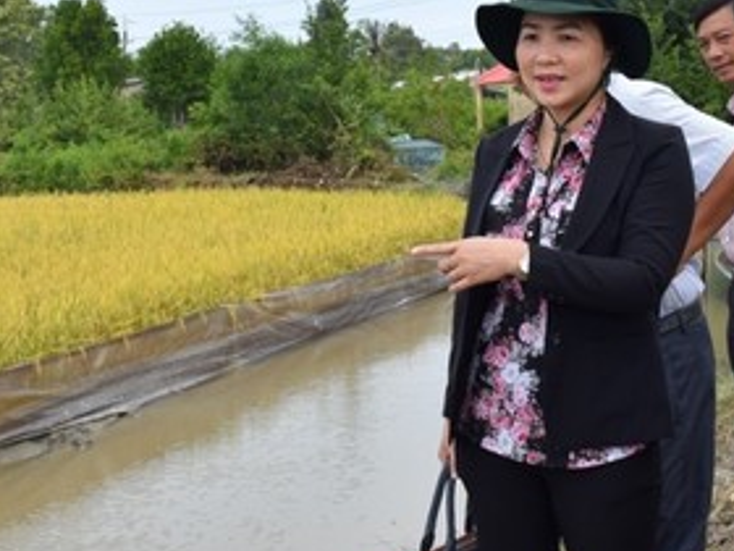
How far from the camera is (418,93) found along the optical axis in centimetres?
2088

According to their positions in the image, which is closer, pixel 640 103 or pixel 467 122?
pixel 640 103

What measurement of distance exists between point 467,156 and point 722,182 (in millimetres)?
16215

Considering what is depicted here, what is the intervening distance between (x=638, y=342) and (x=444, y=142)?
19.1 meters

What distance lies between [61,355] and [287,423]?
1.12m

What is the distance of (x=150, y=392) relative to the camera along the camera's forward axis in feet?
21.9

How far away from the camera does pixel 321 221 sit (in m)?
11.4

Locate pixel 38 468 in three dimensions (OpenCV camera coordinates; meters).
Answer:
(-1.39, 0.82, 5.58)

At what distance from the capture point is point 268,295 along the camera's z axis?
812cm

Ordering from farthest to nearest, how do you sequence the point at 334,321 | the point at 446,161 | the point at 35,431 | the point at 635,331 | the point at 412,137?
1. the point at 412,137
2. the point at 446,161
3. the point at 334,321
4. the point at 35,431
5. the point at 635,331

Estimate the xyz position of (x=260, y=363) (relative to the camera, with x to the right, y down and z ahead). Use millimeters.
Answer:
(-617, 508, 7705)

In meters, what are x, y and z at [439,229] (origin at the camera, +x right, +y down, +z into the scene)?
(0.62, -0.40, 11.62)

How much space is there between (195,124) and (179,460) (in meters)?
14.7

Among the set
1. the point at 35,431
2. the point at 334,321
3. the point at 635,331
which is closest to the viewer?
the point at 635,331

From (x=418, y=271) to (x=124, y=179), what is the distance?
28.7 feet

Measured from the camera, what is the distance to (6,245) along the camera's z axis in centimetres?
1031

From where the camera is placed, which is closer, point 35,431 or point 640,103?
point 640,103

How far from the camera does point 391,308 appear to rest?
955cm

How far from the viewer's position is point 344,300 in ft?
29.2

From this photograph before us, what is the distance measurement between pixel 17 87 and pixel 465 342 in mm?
31129

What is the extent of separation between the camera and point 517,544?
1.93 m

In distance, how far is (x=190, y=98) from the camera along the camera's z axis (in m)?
23.7
